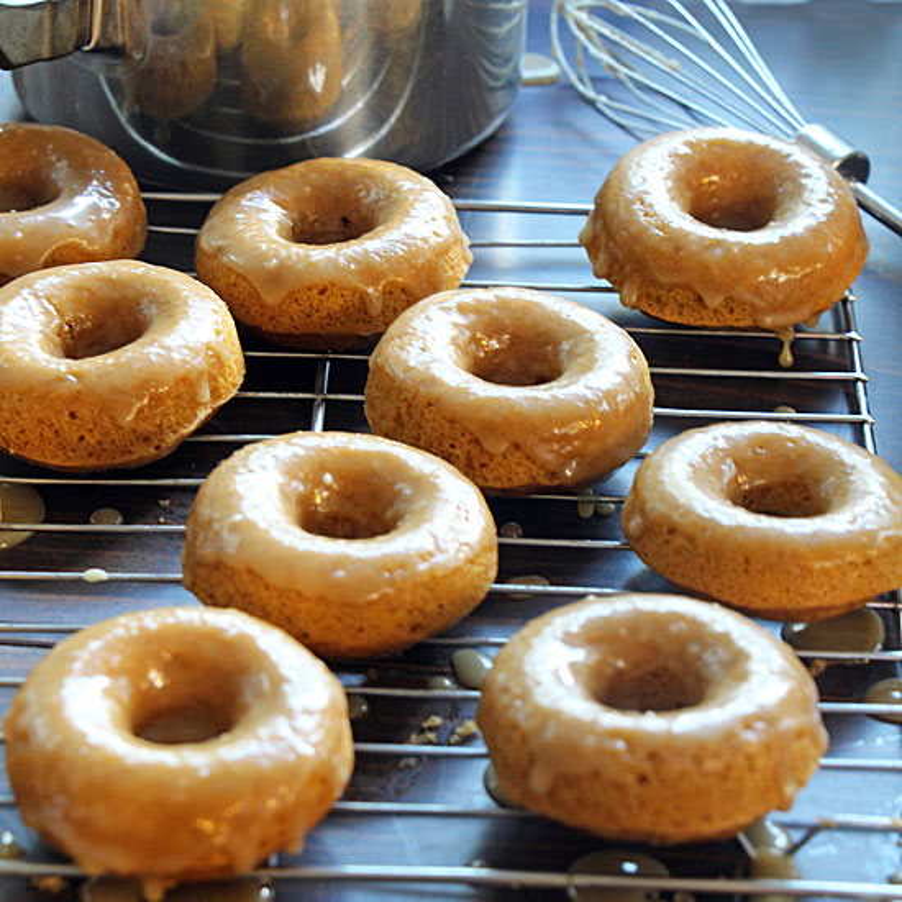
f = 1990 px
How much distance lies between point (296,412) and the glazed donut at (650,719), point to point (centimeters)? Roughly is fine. 19 centimeters.
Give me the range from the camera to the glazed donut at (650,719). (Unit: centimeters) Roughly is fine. 46 centimeters.
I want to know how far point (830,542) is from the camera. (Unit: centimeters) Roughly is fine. 51 centimeters.
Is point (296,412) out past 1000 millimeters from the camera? No.
